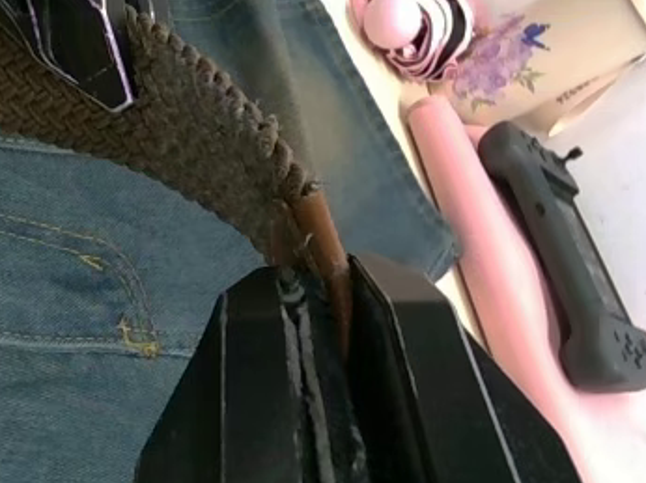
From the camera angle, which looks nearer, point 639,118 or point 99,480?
point 99,480

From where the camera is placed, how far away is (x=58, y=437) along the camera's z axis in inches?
8.49

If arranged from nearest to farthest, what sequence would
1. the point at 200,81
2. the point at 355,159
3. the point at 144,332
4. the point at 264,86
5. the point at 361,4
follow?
the point at 200,81, the point at 144,332, the point at 264,86, the point at 355,159, the point at 361,4

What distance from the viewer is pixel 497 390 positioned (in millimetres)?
67

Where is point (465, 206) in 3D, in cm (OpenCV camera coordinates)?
(10.1, -2.5, 53.5)

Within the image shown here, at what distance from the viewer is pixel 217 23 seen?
1.248 ft

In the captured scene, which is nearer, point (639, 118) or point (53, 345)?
point (53, 345)

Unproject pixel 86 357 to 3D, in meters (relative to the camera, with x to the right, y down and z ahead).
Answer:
(-0.077, 0.038, 0.234)

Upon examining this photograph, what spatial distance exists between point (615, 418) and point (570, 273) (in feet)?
0.339

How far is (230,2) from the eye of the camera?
378 millimetres

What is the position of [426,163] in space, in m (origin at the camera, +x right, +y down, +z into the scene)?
(0.075, -0.058, 0.553)

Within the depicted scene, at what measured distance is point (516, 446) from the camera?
6.3 centimetres

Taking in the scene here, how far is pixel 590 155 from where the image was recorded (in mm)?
623

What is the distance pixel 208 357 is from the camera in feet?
0.225

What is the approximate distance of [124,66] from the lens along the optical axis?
0.421 ft

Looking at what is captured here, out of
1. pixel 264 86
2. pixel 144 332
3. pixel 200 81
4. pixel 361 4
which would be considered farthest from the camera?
pixel 361 4

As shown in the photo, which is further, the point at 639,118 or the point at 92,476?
the point at 639,118

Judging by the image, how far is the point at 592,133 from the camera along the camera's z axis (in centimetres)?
62.5

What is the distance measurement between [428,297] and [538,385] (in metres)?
0.441

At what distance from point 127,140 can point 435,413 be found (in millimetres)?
101

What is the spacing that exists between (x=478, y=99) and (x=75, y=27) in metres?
0.530

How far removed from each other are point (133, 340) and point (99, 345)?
0.015 m
